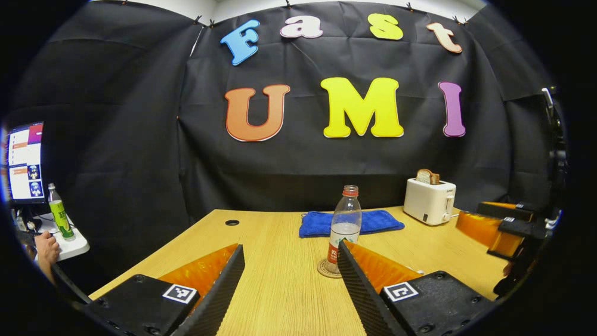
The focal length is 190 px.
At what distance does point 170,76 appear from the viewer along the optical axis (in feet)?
2.275

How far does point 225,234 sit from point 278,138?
0.465 metres

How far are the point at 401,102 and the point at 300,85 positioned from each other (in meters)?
0.449

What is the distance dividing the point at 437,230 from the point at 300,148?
62.0cm

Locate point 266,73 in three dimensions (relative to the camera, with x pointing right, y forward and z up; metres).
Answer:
(-0.146, 0.787, 0.502)

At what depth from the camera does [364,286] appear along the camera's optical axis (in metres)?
0.080

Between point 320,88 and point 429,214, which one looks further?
point 320,88

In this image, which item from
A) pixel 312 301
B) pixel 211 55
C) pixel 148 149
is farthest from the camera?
pixel 211 55

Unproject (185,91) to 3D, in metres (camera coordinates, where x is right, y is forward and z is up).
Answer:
(-0.566, 0.764, 0.436)

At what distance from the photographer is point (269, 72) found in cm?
78.6

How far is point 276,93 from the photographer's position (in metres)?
0.776

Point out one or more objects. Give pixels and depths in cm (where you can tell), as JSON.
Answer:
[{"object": "green bottle", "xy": [56, 212]}, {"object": "white toaster", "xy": [429, 201], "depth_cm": 52.7}, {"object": "clear water bottle", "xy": [347, 218]}, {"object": "monitor", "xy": [23, 162]}, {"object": "round coaster", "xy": [326, 271], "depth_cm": 34.6}]

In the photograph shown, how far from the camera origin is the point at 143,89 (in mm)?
582

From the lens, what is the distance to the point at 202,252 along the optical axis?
0.412 meters

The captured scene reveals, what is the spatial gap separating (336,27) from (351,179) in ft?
2.888

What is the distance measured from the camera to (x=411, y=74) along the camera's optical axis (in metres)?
0.673

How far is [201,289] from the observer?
75 mm

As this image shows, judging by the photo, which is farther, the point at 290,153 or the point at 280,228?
the point at 290,153
